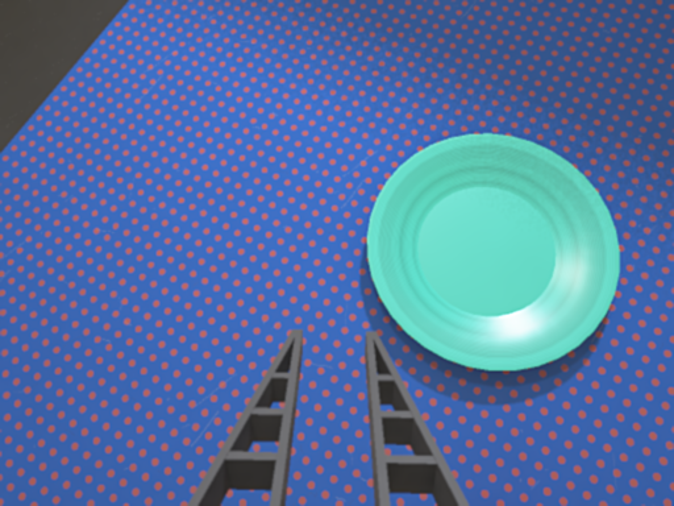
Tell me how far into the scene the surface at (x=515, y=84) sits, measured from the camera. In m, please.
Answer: 0.443 m, roughly.
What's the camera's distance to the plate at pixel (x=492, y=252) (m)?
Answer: 0.396 m.
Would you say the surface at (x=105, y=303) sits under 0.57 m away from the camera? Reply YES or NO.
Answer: YES
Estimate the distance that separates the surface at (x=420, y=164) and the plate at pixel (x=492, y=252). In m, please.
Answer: Roughly 0.096 m in a straight line.
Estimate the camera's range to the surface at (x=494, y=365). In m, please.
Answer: The depth is 0.356 m.
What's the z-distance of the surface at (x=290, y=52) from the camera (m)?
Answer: Depth: 0.469 m.
